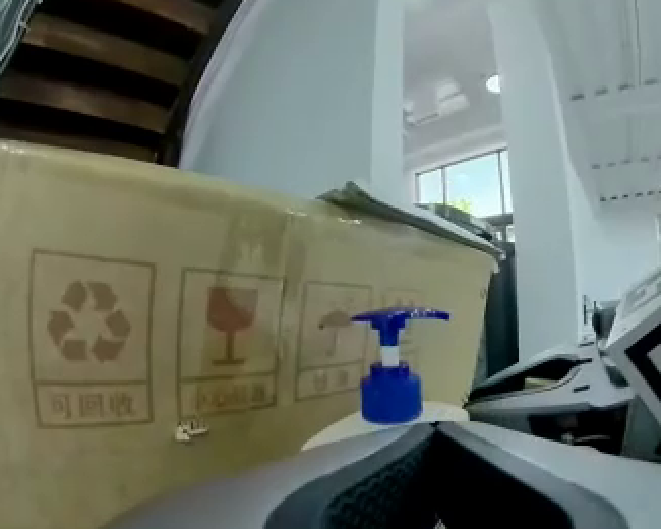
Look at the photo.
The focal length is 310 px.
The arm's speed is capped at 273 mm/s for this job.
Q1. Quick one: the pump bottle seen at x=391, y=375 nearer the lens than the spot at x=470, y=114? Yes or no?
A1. yes

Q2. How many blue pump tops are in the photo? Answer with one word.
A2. One

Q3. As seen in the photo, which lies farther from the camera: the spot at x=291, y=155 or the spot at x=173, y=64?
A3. the spot at x=173, y=64

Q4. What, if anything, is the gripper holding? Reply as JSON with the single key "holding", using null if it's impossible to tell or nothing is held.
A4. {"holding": null}

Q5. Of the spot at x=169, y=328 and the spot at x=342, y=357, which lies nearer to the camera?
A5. the spot at x=169, y=328

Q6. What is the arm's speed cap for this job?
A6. The arm's speed is capped at 273 mm/s.

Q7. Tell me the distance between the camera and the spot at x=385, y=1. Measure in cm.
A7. approx. 59.7 cm

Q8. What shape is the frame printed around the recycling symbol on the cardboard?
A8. An upright rectangle

